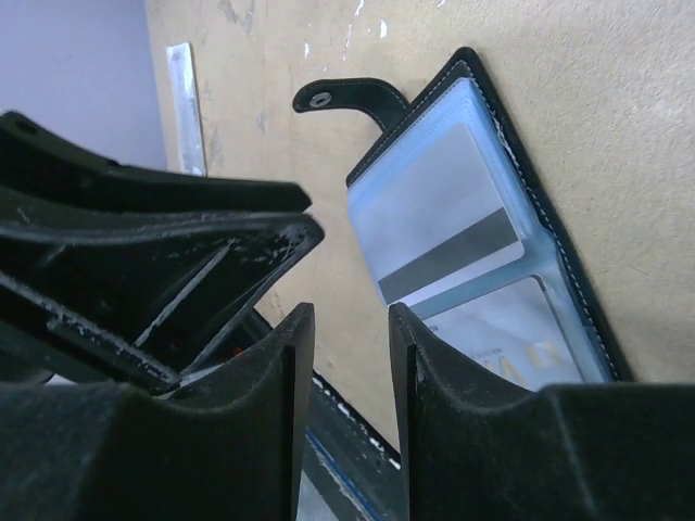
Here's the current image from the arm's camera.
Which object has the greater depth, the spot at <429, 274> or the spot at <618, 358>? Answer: spot at <429, 274>
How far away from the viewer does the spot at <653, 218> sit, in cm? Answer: 12.0
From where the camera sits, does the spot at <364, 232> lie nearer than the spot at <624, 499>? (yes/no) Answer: no
